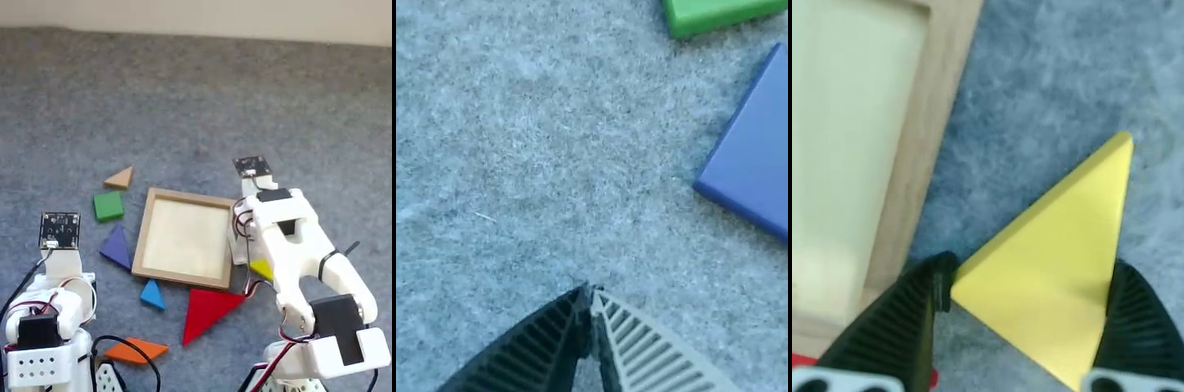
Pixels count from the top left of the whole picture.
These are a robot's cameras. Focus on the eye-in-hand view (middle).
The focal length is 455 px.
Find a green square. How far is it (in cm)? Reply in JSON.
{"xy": [722, 4], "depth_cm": 12.5}
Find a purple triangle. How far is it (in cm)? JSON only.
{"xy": [776, 160], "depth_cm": 12.1}
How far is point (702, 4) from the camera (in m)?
0.125
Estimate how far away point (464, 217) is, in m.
0.134
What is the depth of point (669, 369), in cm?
9.2
